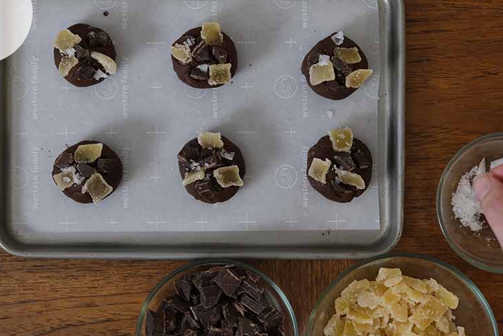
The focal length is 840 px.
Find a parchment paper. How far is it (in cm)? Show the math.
Location: (186, 111)
Edges: (9, 133), (377, 103)
Span in pixels = sqrt((377 - 9)^2 + (133 - 103)^2) = 369 px
True span ≈ 35.9 cm
Distance = focal length * true span / span in pixels = 840 * 35.9 / 369 = 81.7 cm
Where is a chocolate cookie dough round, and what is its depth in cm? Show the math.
Location: (88, 172)
Edges: (52, 174), (122, 169)
Span in pixels = sqrt((122 - 52)^2 + (174 - 169)^2) = 70 px
True span ≈ 6.6 cm
Distance = focal length * true span / span in pixels = 840 * 6.6 / 70 = 79.2 cm
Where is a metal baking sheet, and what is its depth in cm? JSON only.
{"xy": [186, 239], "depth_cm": 80.9}
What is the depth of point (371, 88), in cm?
81.5
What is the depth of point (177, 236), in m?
0.809
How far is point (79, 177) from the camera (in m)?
0.785
